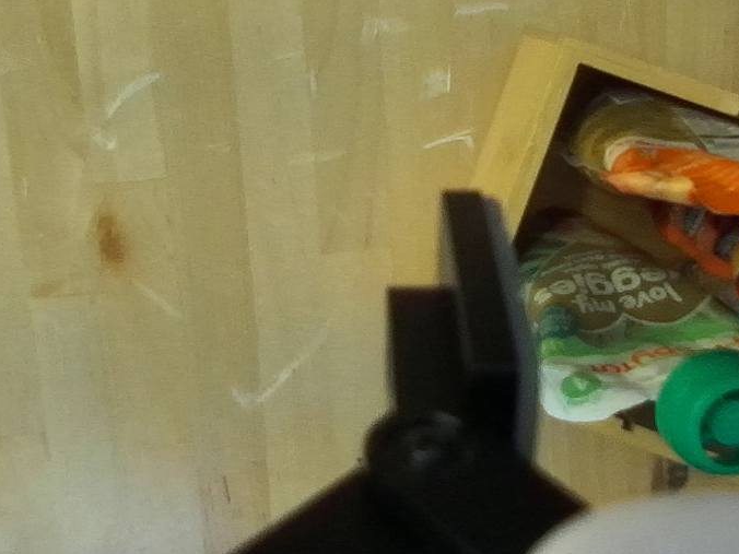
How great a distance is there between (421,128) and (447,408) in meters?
0.32

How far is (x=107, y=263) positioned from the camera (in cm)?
43.7

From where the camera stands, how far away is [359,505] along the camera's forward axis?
4.59 inches

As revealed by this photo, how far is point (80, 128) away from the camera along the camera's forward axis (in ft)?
1.39

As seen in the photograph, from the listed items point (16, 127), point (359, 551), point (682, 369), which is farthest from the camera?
point (16, 127)

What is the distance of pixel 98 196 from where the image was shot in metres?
0.43

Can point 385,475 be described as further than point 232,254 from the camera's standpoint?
No

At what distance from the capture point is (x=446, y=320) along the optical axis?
13.8cm

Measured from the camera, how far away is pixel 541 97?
1.306ft

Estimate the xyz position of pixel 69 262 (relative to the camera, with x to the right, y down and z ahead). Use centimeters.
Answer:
(-11.4, -0.6, 43.5)

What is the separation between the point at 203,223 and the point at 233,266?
0.02 m

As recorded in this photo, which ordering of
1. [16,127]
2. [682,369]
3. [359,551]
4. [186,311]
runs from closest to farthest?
[359,551] < [682,369] < [16,127] < [186,311]

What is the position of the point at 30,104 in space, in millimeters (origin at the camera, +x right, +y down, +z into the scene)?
(-125, -64, 417)

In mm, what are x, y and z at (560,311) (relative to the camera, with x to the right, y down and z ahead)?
(61, 11, 367)

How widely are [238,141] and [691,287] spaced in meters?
0.17

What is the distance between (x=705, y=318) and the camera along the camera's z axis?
35.9 centimetres

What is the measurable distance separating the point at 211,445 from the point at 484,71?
184 millimetres

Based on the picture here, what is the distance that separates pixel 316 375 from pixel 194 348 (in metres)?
0.05

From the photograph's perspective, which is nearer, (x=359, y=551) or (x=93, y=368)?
(x=359, y=551)

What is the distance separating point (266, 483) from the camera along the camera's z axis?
1.548 feet

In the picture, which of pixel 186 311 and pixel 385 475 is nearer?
pixel 385 475

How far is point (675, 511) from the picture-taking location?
0.09 m
